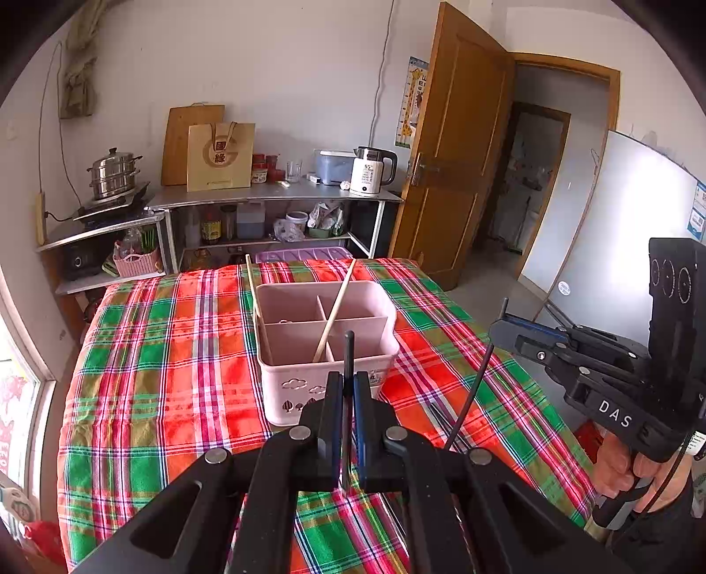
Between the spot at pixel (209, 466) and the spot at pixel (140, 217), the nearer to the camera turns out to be the spot at pixel (209, 466).
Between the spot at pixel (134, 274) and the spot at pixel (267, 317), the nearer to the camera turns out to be the spot at pixel (267, 317).
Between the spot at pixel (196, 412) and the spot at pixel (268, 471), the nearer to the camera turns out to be the spot at pixel (268, 471).
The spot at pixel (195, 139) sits 85.8 centimetres from the camera.
